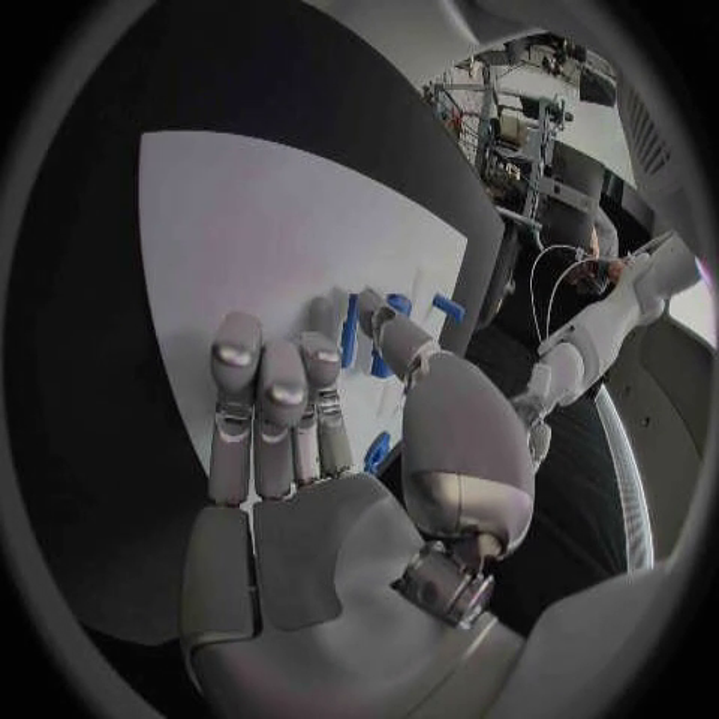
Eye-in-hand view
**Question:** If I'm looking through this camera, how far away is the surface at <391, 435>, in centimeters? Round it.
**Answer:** 40

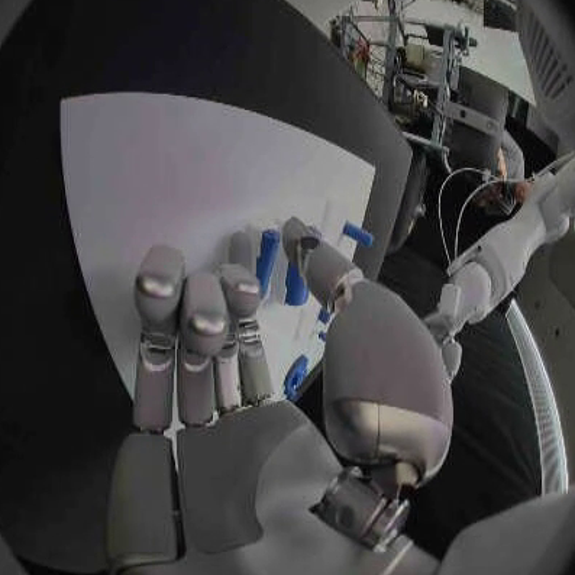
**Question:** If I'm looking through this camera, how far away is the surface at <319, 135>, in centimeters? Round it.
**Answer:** 17

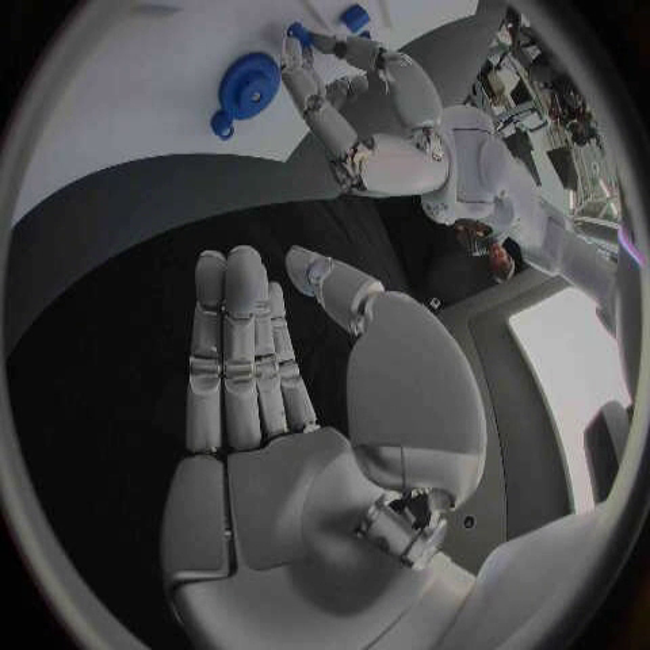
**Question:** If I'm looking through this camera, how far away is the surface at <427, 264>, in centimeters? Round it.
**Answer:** 248

